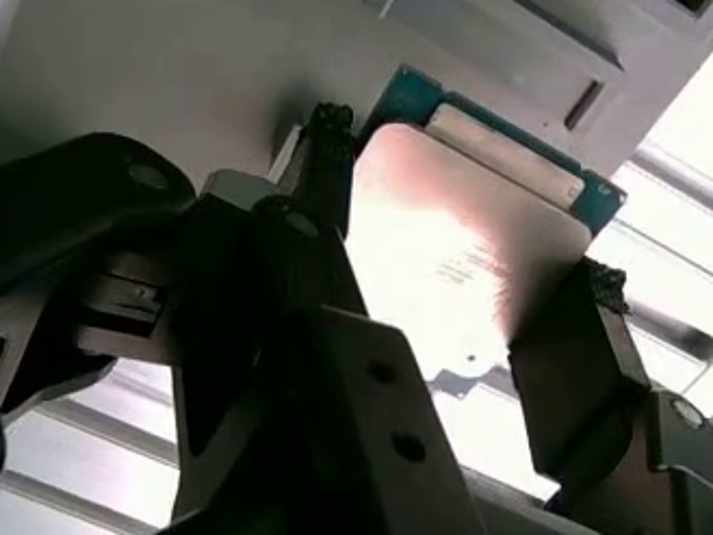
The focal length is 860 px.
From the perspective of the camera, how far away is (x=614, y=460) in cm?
11.9

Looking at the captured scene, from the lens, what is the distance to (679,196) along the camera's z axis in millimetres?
222

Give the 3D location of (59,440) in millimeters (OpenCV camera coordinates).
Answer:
(-95, 56, 278)

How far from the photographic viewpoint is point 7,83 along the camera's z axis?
20.8 cm

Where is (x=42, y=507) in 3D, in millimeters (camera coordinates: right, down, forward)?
(-108, 83, 295)

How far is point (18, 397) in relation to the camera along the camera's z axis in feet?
0.334

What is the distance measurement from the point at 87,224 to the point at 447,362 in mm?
80

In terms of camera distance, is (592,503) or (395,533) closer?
(395,533)

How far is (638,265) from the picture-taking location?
23.5cm

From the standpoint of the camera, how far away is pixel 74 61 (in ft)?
0.671

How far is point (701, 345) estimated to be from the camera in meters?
0.249

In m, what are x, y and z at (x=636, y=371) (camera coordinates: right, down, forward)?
(0.042, 0.016, 0.127)

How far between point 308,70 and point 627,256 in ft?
0.329

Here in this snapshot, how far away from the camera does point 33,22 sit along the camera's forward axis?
0.200 m

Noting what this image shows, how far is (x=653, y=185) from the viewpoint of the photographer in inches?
8.70

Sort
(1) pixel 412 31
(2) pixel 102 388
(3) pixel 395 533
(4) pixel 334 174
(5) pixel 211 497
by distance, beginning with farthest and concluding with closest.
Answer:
(2) pixel 102 388 > (1) pixel 412 31 > (4) pixel 334 174 > (5) pixel 211 497 > (3) pixel 395 533

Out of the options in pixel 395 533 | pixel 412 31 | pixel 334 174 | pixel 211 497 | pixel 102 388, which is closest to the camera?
pixel 395 533

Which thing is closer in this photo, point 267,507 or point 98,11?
point 267,507

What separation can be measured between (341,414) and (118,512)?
0.802 ft

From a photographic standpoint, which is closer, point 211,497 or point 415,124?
point 211,497

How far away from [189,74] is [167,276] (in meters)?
0.107

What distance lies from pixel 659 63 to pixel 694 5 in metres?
0.028
